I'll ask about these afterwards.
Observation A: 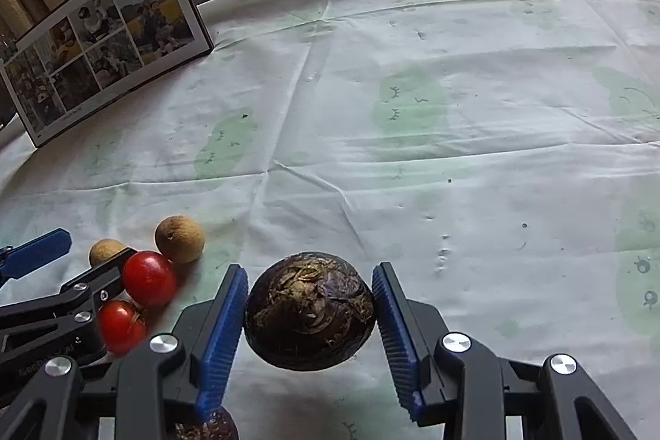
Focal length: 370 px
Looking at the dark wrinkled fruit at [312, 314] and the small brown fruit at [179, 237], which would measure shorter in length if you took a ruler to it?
The small brown fruit

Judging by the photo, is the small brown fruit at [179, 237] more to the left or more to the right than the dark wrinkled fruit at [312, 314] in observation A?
Left

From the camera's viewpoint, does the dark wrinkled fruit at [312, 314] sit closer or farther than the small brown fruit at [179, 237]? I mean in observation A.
Closer

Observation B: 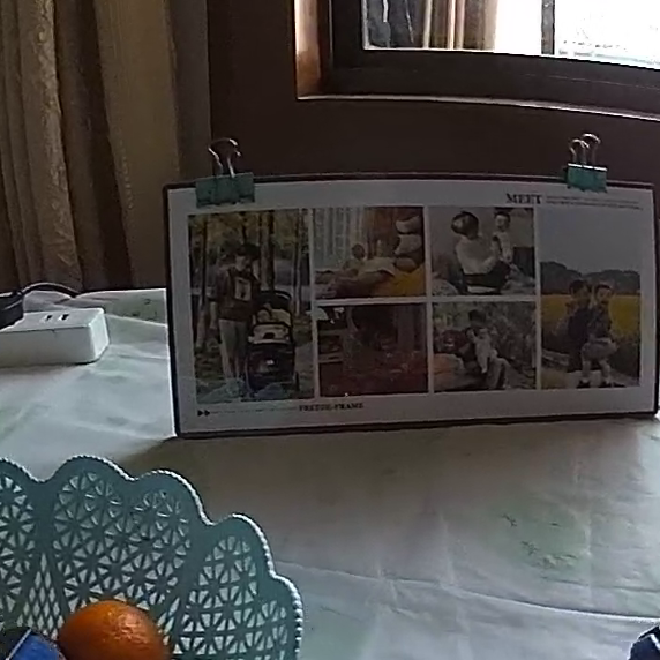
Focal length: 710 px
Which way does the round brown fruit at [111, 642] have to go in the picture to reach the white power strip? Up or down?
Up

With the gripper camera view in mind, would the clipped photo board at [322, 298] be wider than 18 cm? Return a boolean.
False

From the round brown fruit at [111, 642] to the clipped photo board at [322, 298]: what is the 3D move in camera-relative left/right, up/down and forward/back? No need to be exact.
Right: 6 cm; up: 14 cm; forward: 18 cm

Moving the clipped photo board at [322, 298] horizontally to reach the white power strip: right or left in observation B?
Left

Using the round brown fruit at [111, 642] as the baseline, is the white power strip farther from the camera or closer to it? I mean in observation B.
Farther

